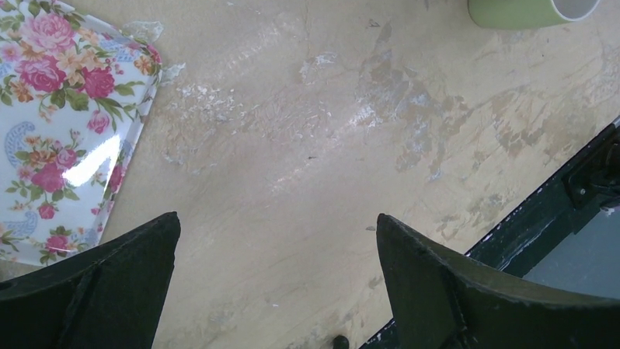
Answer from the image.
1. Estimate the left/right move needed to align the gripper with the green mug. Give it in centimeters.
26.9cm right, roughly.
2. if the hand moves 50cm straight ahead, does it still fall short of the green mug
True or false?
false
